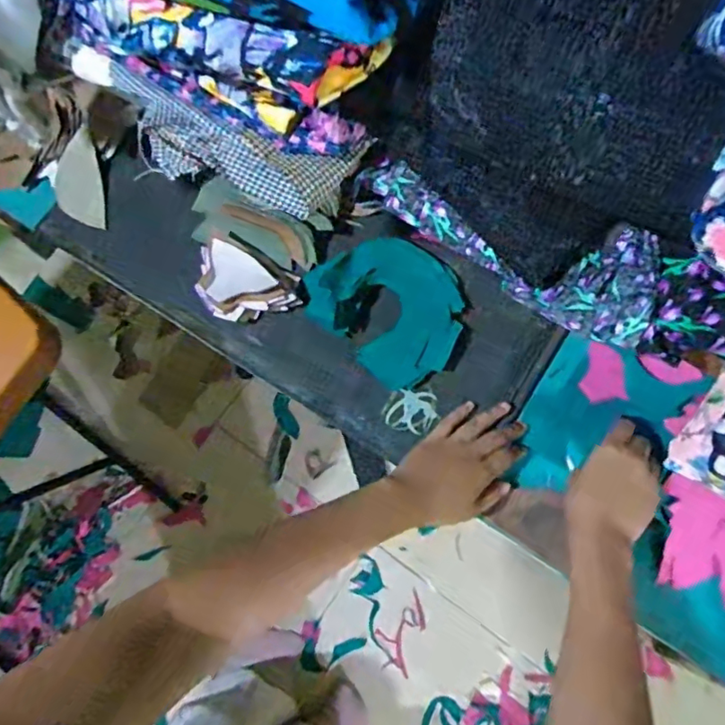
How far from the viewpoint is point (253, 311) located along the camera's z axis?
1.879ft

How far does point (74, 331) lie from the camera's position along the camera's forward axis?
1288 mm

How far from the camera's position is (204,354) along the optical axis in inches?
49.55

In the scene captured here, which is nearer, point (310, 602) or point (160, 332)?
point (310, 602)

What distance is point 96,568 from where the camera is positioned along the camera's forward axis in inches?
43.82

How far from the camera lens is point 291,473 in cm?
116.7

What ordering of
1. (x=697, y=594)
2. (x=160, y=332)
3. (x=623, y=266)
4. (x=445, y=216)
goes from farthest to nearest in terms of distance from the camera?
(x=160, y=332)
(x=697, y=594)
(x=445, y=216)
(x=623, y=266)

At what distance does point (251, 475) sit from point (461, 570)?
46.5 centimetres

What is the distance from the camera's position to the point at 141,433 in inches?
48.63

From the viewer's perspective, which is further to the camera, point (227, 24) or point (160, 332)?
point (160, 332)

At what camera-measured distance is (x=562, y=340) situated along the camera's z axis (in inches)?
22.67

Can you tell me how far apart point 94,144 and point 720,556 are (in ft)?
2.47

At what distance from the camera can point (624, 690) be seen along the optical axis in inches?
14.85

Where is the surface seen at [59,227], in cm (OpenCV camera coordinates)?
(-34.4, -15.3, 64.2)

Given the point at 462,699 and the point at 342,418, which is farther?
the point at 462,699

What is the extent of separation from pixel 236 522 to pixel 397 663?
0.41 meters

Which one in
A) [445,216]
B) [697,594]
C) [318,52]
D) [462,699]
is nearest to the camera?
[318,52]

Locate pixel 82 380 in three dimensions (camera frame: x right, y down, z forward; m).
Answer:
(-0.632, 0.041, 1.273)

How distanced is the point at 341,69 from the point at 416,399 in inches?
14.09

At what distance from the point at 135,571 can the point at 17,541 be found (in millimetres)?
253

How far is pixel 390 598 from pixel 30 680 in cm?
67.1

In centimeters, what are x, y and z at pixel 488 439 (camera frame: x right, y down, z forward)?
(11.5, 7.0, 51.6)

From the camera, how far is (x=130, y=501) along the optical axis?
3.806 feet
